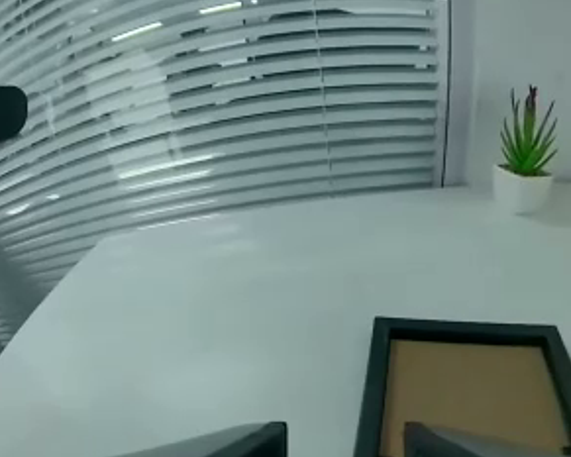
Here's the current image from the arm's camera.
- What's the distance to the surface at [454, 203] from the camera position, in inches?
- 12.5 in.
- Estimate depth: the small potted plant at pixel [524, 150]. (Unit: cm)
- 26.4 cm.
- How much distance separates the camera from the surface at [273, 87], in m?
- 0.357 m.
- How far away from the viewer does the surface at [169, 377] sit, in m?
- 0.171 m.
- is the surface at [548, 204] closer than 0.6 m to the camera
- Yes.
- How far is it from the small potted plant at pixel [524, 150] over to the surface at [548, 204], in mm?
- 84 mm.
